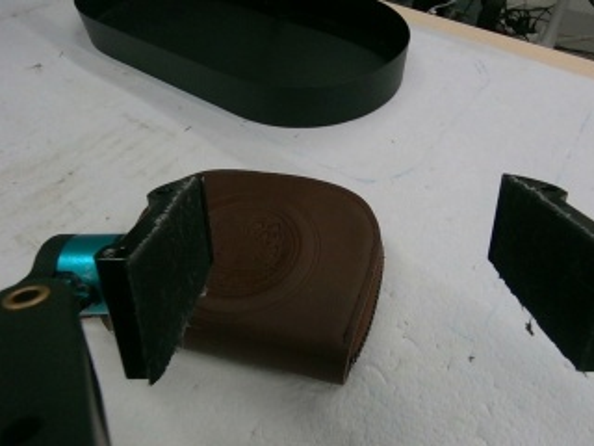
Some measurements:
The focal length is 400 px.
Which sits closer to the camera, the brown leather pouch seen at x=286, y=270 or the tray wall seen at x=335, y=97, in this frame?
The brown leather pouch, I think.

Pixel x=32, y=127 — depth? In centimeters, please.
Roughly 27.3 cm from the viewpoint.

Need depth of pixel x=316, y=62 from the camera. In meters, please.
Pixel x=316, y=62 sits about 0.316 m away.

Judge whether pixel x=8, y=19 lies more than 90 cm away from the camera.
no

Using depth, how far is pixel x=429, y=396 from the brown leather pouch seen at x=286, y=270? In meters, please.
Estimated: 0.073 m.

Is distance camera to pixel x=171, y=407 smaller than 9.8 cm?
no

